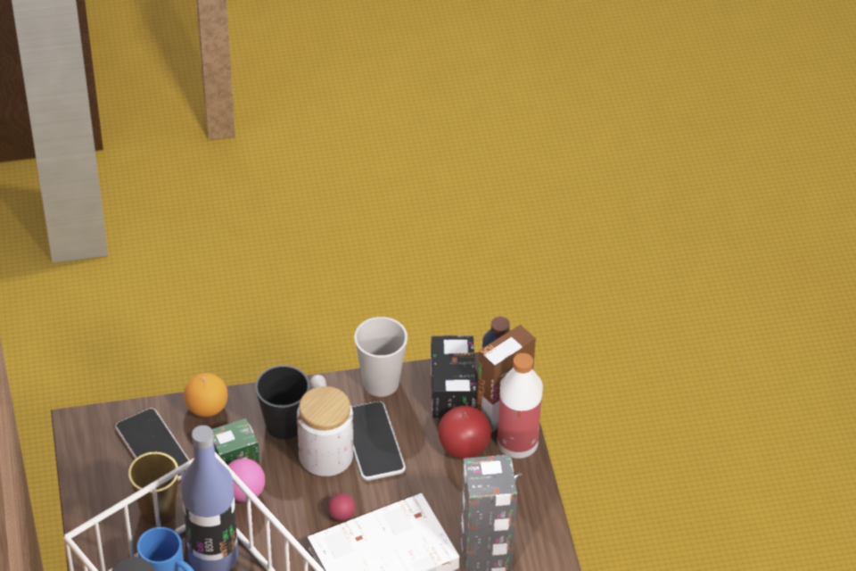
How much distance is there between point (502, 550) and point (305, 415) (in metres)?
0.367

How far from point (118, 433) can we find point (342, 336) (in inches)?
55.62

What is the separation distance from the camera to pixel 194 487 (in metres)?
3.448

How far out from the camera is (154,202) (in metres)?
5.397

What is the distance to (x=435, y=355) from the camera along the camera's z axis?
379.9cm

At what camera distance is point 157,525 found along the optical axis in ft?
11.776

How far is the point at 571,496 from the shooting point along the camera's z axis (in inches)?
191.63

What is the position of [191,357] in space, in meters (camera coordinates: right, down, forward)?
(-0.509, 0.154, 5.097)

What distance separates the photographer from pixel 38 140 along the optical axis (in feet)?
16.346

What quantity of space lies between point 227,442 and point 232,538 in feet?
0.649

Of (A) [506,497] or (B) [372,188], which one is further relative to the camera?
(B) [372,188]

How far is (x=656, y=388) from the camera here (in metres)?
5.060

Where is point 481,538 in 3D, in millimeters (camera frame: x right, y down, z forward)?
(79, 377, 3536)

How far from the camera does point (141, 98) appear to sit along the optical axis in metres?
5.621

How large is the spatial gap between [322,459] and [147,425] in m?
0.300

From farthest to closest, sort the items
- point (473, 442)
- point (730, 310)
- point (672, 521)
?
point (730, 310), point (672, 521), point (473, 442)

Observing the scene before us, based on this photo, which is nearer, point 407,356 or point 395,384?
point 395,384
